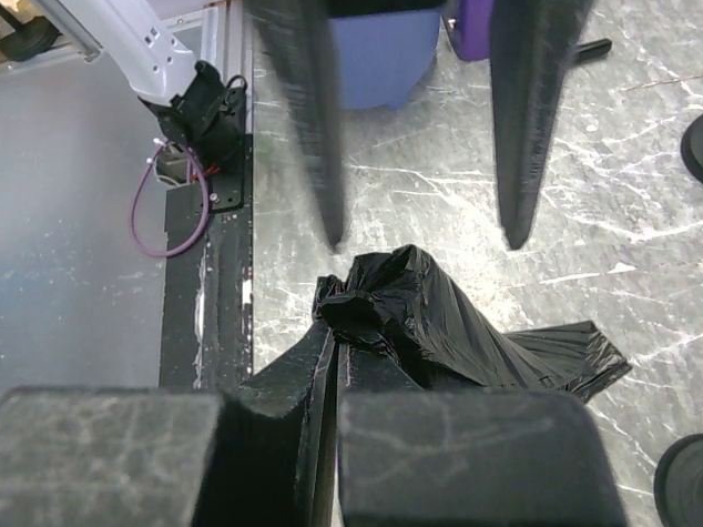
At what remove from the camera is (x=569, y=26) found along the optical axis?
0.285 ft

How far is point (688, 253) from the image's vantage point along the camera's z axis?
44.5 centimetres

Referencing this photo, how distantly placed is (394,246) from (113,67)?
0.59m

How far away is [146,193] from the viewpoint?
0.63 metres

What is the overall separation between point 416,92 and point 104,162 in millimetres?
478

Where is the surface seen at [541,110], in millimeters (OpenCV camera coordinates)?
(42, -34, 95)

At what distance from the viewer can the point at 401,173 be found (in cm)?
55.0

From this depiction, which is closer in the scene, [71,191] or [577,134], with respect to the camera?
[577,134]

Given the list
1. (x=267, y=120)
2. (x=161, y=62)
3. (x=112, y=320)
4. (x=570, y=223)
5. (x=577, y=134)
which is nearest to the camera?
(x=161, y=62)

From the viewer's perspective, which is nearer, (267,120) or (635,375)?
(635,375)

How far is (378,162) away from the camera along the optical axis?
1.844ft

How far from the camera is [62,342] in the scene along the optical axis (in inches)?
22.62

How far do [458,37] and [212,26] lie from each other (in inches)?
16.13

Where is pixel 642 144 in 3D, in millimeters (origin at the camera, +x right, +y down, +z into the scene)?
(338, -138, 494)

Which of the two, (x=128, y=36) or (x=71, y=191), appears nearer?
(x=128, y=36)

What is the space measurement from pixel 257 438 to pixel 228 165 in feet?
1.97

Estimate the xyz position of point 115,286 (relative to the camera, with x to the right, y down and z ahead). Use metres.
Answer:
(-0.315, 0.031, 0.585)

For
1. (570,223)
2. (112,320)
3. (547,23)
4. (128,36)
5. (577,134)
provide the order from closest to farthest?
(547,23) < (128,36) < (570,223) < (577,134) < (112,320)

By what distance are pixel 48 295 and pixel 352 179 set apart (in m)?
0.45

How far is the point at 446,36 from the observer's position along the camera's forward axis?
0.60 metres

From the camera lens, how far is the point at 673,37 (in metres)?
0.53

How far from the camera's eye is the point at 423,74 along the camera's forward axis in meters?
0.59

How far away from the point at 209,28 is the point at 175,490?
82.5 centimetres
